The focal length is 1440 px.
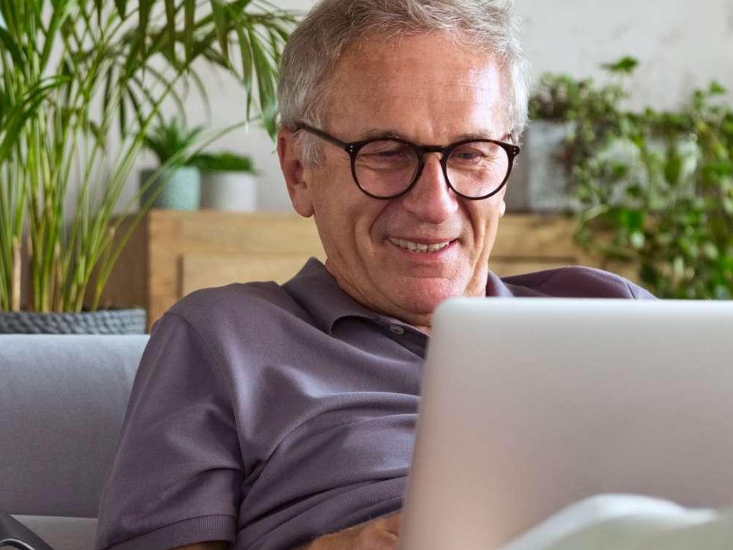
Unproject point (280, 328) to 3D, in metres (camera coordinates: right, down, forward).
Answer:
(-0.08, 0.05, 1.44)

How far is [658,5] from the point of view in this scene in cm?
376

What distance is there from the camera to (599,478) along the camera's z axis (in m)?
0.93

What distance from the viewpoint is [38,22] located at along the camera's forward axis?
2.13 metres

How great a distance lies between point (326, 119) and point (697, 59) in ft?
8.01

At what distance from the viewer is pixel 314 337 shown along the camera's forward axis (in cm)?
144

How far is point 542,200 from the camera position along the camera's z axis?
3.21 m

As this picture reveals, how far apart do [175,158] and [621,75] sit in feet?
5.12

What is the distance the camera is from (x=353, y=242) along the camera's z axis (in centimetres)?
154

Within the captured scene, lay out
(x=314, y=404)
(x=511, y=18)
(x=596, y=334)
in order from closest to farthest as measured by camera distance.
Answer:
(x=596, y=334)
(x=314, y=404)
(x=511, y=18)

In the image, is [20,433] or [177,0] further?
[177,0]

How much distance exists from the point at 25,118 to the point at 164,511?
0.93m

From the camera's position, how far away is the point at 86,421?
1711 millimetres

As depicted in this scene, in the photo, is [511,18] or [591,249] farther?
[591,249]

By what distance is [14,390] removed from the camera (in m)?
1.71

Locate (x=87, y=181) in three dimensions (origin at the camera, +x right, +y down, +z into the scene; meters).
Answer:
(-0.44, -0.15, 2.35)

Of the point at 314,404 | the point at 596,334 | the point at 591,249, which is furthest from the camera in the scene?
the point at 591,249

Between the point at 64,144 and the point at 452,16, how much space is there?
954mm

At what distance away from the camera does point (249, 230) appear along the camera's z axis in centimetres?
299

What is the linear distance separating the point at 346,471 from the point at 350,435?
0.12ft

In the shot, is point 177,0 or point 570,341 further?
point 177,0

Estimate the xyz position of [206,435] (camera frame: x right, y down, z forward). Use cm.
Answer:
(-15, 15, 136)

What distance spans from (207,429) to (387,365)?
0.63 feet
